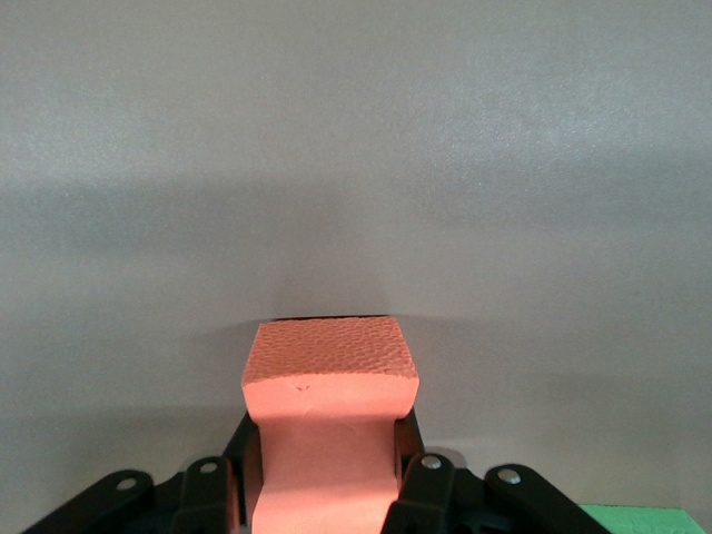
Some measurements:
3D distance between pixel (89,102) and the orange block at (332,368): 6 inches
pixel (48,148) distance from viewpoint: 7 inches
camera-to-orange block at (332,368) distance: 5 inches
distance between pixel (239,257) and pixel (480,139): 5 inches
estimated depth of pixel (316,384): 5 inches
